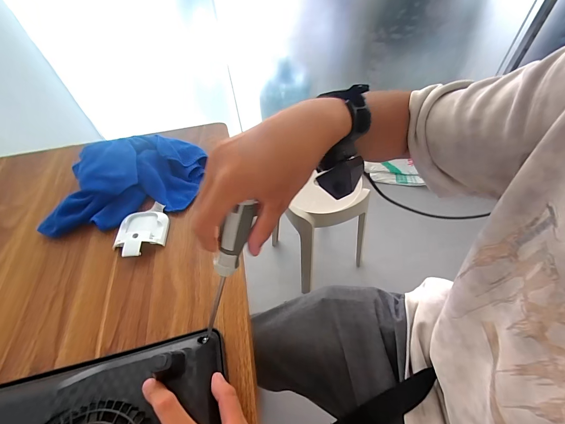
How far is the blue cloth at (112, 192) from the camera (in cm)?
47.6
